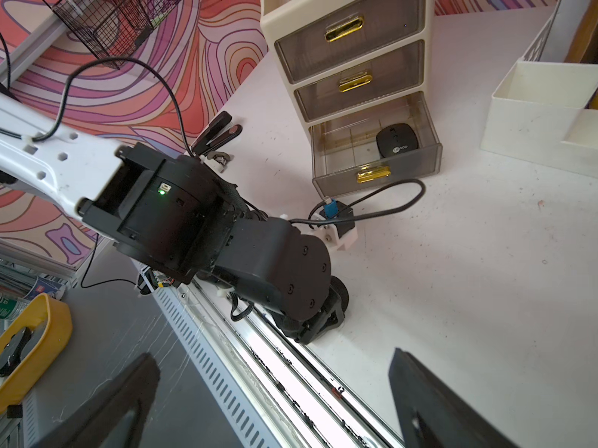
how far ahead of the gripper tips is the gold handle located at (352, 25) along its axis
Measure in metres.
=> Close to 0.344 metres.
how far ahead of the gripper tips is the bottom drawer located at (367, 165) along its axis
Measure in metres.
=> Close to 0.333 metres.
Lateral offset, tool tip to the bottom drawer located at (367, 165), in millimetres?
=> I'd say 140 millimetres to the right.
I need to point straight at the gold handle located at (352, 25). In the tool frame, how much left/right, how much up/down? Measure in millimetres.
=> It's 97 millimetres to the right and 158 millimetres up in the gripper's frame.
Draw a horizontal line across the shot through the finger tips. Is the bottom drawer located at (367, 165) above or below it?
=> The bottom drawer located at (367, 165) appears above the finger tips in the shot.
